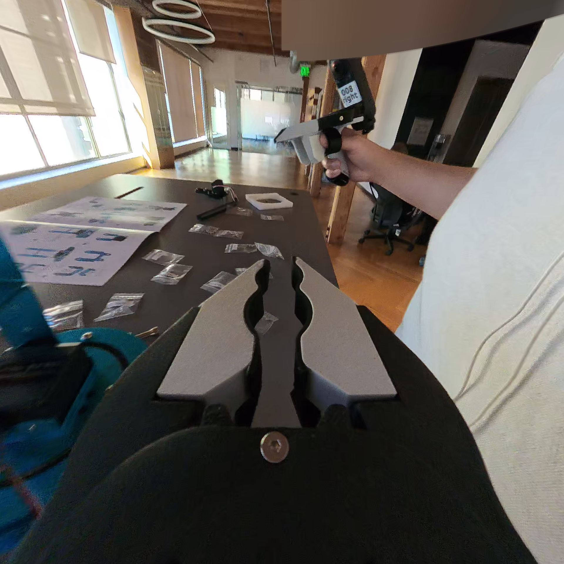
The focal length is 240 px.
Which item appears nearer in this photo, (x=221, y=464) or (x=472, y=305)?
(x=221, y=464)

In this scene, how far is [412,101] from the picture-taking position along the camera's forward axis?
13.573 feet

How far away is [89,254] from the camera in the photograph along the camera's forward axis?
0.420 meters

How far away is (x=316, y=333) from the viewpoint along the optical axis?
0.271 feet

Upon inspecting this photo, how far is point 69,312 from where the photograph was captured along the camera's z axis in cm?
30.6

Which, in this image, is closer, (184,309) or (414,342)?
(414,342)

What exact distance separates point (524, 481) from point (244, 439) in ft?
0.685

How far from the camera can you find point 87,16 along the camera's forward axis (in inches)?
157.77

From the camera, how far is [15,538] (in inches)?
4.19

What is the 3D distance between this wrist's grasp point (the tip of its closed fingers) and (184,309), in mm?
231

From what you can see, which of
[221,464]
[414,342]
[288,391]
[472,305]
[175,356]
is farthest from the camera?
[414,342]

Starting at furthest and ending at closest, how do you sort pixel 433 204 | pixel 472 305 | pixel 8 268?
pixel 433 204 → pixel 472 305 → pixel 8 268

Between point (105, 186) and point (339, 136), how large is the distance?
0.795 metres

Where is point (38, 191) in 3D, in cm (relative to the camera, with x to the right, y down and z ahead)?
(-342.1, -127.2, 332.3)

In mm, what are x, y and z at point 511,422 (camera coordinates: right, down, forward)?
(156, 95, 161)

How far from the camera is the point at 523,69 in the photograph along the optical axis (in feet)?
7.029

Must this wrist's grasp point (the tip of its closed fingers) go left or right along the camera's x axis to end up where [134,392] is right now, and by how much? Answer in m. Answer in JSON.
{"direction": "left", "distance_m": 0.040}

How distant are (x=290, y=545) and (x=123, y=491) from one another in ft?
0.104

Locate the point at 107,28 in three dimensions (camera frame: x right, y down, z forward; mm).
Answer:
(-3263, -4752, 4428)

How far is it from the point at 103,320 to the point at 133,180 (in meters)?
0.775

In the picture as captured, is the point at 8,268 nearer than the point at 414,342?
Yes

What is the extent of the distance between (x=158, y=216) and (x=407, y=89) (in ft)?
17.711

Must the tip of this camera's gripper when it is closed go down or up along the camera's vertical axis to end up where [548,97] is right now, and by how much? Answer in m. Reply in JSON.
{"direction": "up", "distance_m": 0.139}

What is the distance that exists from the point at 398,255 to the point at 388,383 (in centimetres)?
323.9

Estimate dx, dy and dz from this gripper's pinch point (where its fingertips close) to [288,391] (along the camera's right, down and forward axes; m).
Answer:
(0.007, 0.127, 0.091)

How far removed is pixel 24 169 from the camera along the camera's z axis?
3391 millimetres

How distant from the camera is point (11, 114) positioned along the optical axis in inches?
123.73
